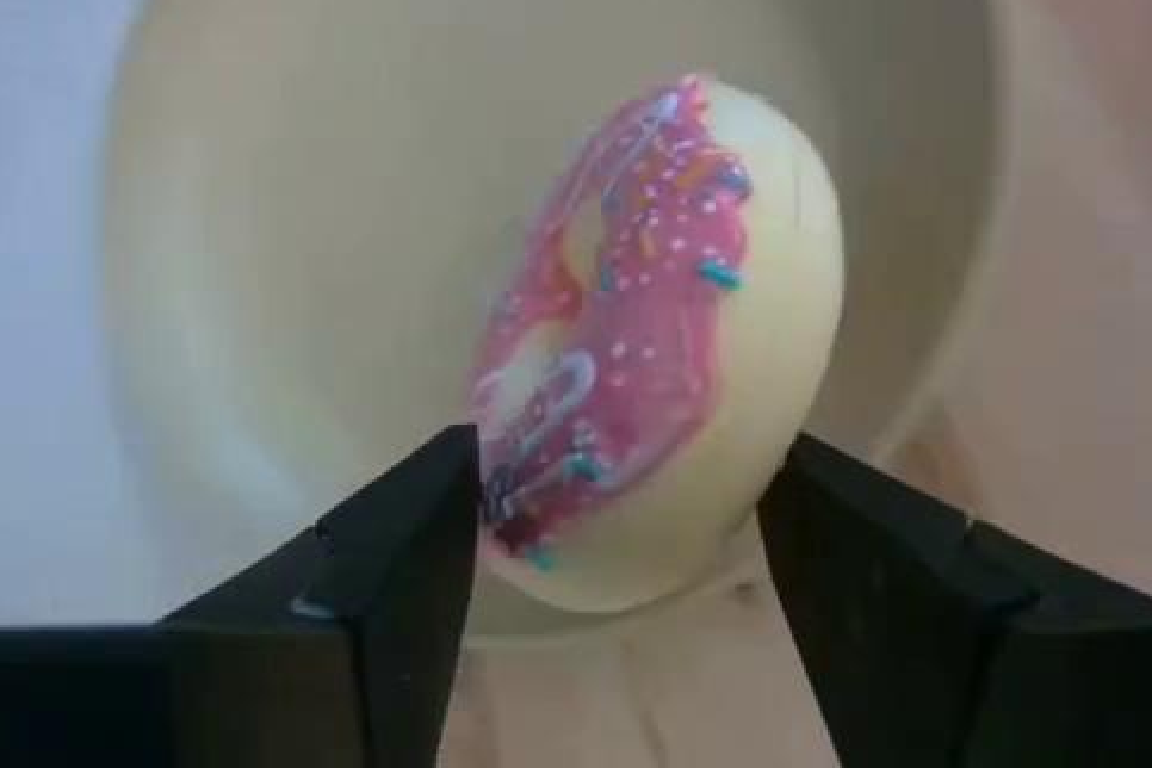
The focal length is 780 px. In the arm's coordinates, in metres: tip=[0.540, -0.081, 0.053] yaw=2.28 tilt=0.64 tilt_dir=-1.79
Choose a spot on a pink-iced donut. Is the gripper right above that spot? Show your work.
Pink-iced donut: pixel (647, 351)
Going straight down, the gripper lands at: (632, 465)
Error right in the picture ~ 0.010 m
Error up in the picture ~ 0.013 m
Picture right, in the arm's axes = (cos(yaw), sin(yaw)) = (cos(2.28), sin(2.28)) = (-0.651, 0.759)
Picture up, in the arm's axes = (-sin(yaw), cos(yaw)) = (-0.759, -0.651)
Move = error right * picture right + error up * picture up = 0.010 * (-0.651, 0.759) + 0.013 * (-0.759, -0.651) = (-0.016, -0.001) m
Goal = tip + move = (0.540, -0.081) + (-0.016, -0.001) = (0.524, -0.082) m
Length of the move = sqrt((-0.016)**2 + (-0.001)**2) = 0.016 m
Lined up (within 0.02 m)? 0.016 < 0.02, so yes
